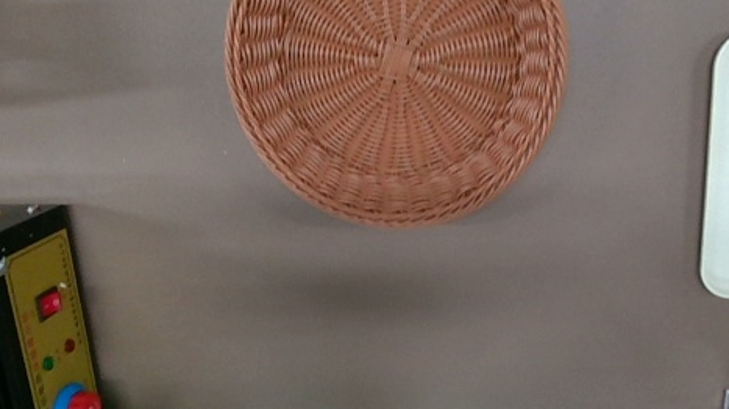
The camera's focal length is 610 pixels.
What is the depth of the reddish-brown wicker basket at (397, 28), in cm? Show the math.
Physical size ≈ 28.7 cm
Opposite edges: (227, 49), (565, 49)
Apparent size = 565 - 227 = 338 px
Distance from the camera = focal length × physical size / apparent size = 610 × 28.7 / 338 = 51.8 cm
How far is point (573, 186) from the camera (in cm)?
59.9
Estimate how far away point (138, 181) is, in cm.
60.9
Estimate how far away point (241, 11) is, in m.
0.508
